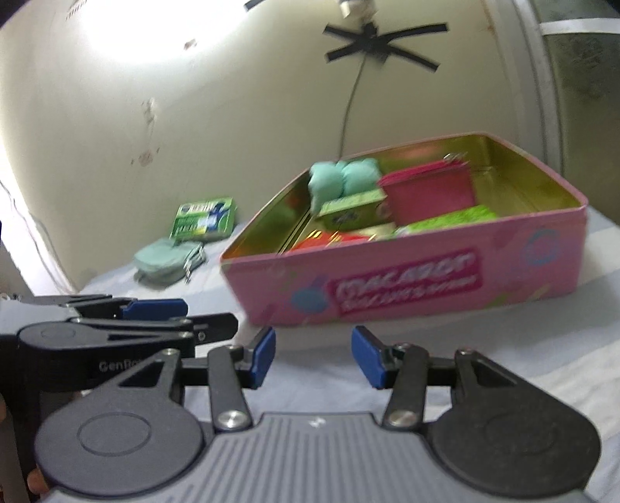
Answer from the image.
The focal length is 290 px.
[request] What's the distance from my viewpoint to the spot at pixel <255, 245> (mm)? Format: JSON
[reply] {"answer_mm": 306}
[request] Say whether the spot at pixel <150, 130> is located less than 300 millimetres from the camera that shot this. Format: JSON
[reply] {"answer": false}
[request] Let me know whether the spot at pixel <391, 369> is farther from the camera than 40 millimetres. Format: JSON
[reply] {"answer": true}
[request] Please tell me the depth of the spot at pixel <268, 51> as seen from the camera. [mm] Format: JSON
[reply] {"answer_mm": 370}
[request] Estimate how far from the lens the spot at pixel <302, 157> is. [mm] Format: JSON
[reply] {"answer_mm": 472}
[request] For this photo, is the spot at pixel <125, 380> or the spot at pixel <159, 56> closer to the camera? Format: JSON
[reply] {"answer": "spot at pixel <125, 380>"}
